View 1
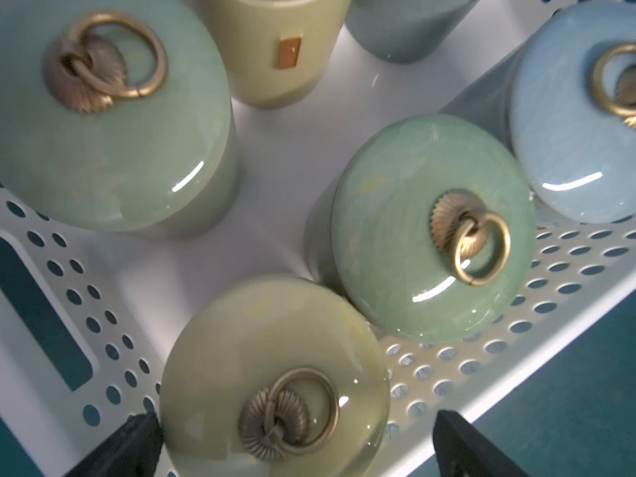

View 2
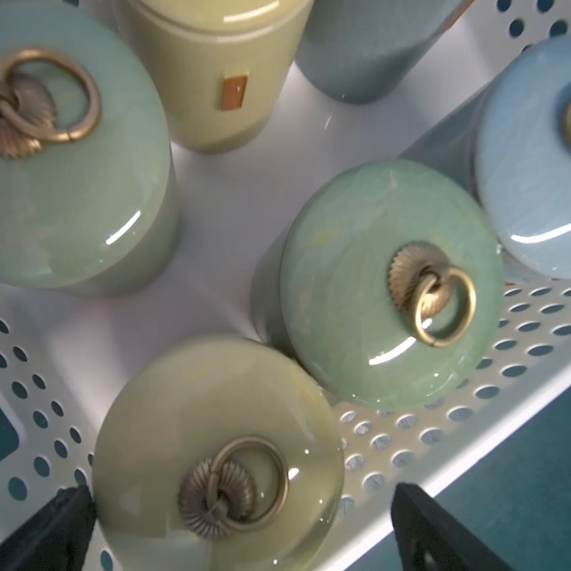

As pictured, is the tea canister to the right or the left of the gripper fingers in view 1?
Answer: left
